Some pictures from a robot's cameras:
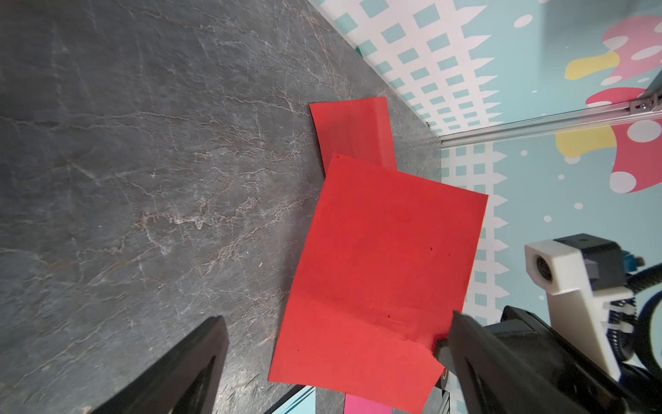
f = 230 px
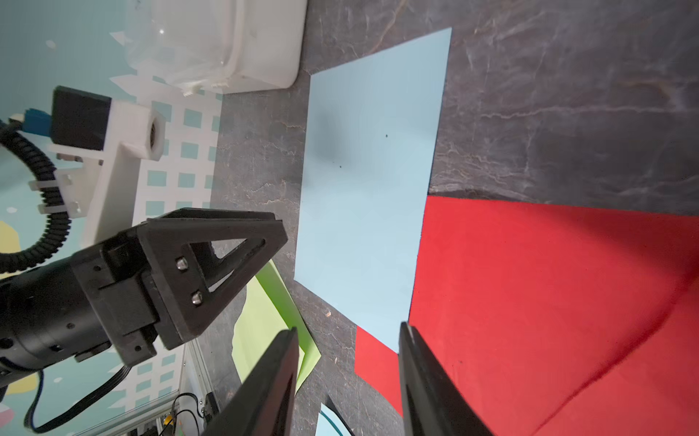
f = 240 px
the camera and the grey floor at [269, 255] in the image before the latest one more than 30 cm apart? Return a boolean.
false
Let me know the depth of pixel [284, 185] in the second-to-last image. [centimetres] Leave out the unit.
23.1
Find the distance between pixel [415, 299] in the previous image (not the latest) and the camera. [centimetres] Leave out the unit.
20.3
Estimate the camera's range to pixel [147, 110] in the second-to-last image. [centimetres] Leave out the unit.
14.6
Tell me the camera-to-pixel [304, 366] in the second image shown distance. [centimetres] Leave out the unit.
26.8
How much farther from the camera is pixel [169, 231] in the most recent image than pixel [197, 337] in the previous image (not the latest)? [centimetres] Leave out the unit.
5.6
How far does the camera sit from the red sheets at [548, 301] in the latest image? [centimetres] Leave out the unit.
12.2
